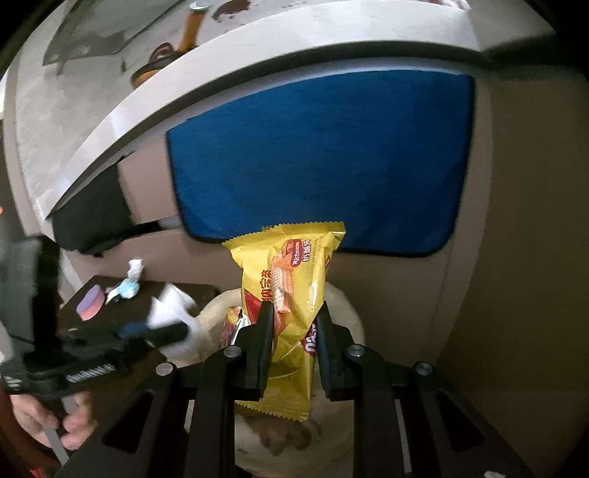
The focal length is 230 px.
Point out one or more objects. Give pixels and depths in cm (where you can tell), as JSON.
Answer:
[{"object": "white countertop", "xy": [110, 121]}, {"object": "yellow snack packet", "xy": [287, 272], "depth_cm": 11.2}, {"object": "tissue", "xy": [173, 305]}, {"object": "purple-pink sponge", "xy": [90, 302]}, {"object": "dark low table", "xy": [110, 313], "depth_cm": 36.2}, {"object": "light blue wrapper", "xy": [125, 291], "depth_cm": 38.3}]

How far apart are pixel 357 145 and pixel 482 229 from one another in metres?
0.195

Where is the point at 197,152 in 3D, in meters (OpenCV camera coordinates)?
(-0.121, -0.121, 0.246)

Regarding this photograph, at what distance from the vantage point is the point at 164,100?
0.196 metres

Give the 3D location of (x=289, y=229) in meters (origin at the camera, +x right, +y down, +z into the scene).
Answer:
(-0.002, -0.011, 0.126)

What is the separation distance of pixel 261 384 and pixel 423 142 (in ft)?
0.779

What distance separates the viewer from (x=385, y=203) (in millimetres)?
229

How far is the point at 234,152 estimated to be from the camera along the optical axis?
0.238 meters

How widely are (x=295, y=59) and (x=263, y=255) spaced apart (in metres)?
0.198

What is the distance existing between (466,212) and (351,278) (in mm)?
178

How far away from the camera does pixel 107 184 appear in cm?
31.1

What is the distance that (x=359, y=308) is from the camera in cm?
32.9

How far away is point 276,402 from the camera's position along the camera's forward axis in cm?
9.1

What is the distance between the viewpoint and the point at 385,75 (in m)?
0.157

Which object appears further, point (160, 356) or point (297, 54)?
point (160, 356)

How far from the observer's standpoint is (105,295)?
429 mm

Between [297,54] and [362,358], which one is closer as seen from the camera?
[362,358]

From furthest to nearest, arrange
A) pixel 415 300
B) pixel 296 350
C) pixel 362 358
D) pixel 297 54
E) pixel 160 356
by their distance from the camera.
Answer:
pixel 415 300
pixel 160 356
pixel 297 54
pixel 296 350
pixel 362 358
